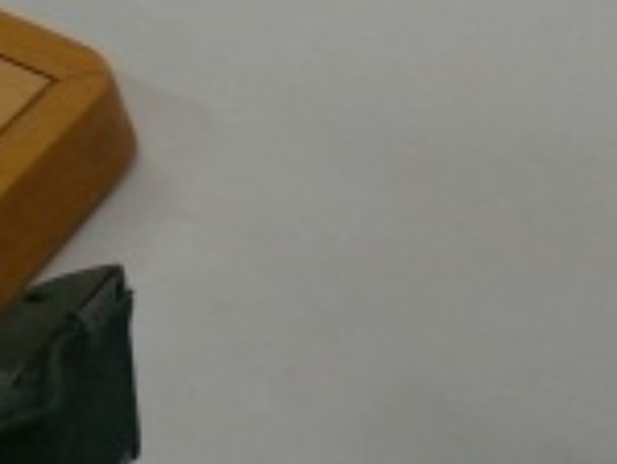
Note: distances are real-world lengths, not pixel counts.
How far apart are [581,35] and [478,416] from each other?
3.43 inches

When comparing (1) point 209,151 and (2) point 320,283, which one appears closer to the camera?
(2) point 320,283

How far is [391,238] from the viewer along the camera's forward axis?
154 mm

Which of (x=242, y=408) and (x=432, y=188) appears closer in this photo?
(x=242, y=408)

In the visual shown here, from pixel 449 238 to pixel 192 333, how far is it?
0.150 feet

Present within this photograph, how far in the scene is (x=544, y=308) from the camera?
14.3 centimetres

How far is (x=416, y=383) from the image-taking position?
0.137 meters

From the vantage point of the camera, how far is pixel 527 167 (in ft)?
0.526

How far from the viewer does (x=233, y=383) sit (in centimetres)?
14.1

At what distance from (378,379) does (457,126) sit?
0.179 feet

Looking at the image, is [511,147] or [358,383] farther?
[511,147]

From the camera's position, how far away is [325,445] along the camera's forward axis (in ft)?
0.436

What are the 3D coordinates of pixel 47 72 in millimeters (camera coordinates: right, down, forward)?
(-42, -26, 154)

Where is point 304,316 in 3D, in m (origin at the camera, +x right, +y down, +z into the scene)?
(0.000, 0.014, 0.147)

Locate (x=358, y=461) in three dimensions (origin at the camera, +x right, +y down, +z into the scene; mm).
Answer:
(8, 34, 131)

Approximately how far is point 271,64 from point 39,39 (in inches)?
1.77

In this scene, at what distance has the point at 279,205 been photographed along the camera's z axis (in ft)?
0.528

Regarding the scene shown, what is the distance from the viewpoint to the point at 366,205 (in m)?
0.159

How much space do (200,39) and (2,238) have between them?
66 millimetres

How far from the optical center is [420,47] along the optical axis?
0.181 metres

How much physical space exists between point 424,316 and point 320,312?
0.055 feet
